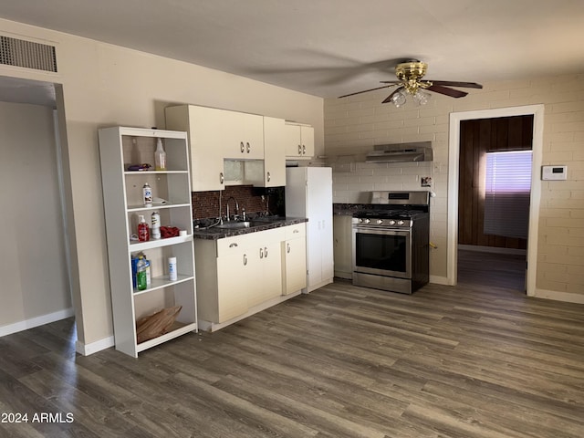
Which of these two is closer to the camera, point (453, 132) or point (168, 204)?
point (168, 204)

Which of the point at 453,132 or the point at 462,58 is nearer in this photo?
the point at 462,58

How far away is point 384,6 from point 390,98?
1.21 m

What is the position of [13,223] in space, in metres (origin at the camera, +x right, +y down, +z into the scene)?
(-2.69, 0.04, 3.97)

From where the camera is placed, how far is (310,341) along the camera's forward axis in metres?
3.59

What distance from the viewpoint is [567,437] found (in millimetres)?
2260

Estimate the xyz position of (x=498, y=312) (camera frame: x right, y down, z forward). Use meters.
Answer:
(2.13, 0.97, 4.25)

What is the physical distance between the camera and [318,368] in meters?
3.11

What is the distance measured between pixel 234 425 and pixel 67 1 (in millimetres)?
2720

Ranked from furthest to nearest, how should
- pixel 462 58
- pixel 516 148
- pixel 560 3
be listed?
pixel 516 148 > pixel 462 58 > pixel 560 3

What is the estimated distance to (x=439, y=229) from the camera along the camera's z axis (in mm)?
5309

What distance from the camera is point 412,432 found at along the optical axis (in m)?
2.32

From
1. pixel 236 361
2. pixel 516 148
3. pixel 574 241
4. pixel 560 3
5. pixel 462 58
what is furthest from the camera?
pixel 516 148

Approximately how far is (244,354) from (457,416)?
64.7 inches

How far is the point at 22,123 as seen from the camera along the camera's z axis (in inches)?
157

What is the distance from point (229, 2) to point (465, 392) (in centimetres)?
292

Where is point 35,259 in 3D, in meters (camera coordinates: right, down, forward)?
(-2.58, 0.41, 4.13)

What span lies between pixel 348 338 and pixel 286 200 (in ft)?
6.45

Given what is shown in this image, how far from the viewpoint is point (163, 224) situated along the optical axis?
388 centimetres

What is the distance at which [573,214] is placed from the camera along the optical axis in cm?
453

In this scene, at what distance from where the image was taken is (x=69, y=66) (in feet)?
10.3

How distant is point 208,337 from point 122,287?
35.0 inches

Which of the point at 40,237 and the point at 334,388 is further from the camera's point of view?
the point at 40,237
